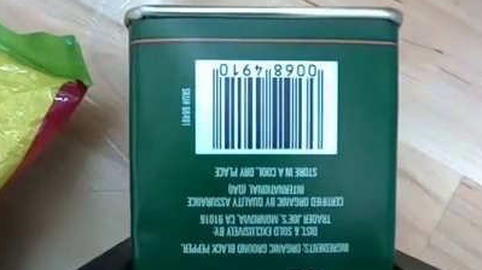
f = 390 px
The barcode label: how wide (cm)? 1.8 centimeters
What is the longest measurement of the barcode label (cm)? 2.8 centimeters
